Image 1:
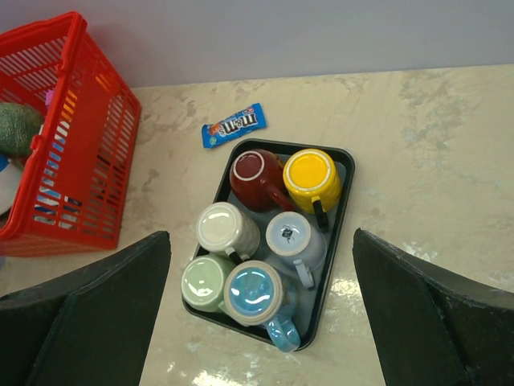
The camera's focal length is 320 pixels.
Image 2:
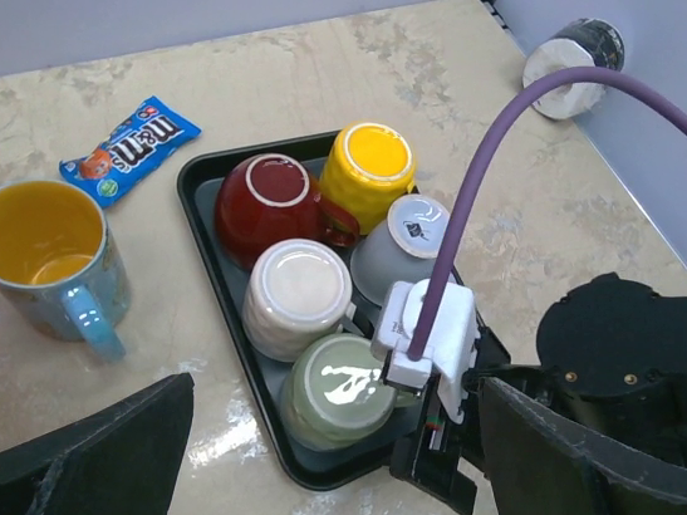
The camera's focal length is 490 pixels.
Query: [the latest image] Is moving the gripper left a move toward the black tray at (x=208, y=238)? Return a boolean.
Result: True
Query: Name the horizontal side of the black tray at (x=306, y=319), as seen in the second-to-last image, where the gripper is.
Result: left
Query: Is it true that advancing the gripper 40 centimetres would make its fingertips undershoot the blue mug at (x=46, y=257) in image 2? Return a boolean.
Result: False
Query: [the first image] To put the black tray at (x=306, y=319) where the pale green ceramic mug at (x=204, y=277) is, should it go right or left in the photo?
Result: left
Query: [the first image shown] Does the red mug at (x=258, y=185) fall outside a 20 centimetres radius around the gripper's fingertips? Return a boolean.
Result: True
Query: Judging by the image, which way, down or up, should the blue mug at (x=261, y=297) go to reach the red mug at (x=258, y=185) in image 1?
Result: up
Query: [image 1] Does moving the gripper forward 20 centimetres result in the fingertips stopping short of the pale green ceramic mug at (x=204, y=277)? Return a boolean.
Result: False
